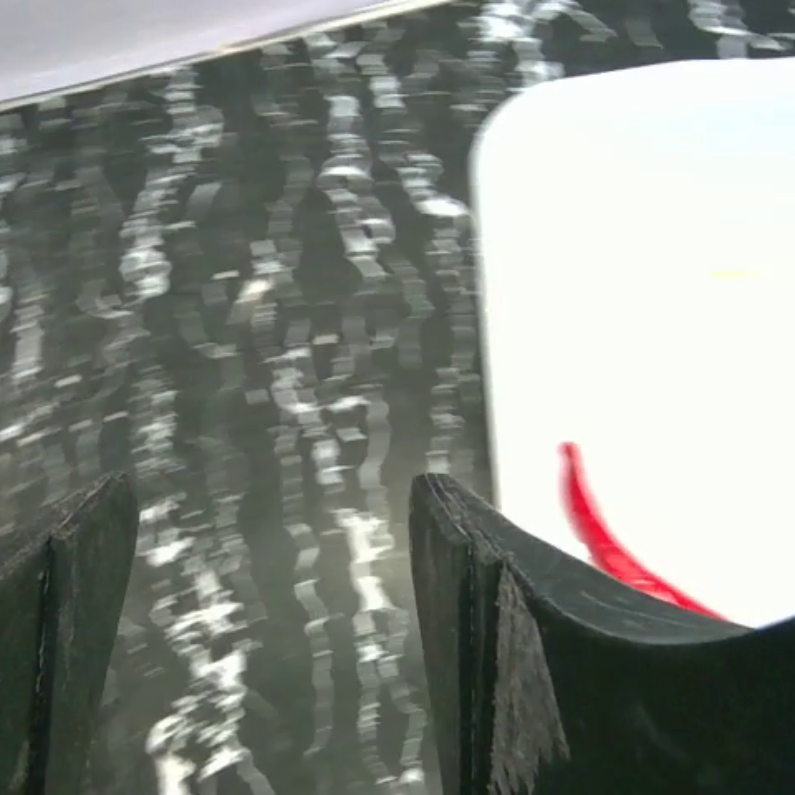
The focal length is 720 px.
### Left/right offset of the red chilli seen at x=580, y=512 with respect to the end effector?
Right by 16.2 centimetres

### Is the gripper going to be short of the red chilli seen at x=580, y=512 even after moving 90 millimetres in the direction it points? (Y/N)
Y

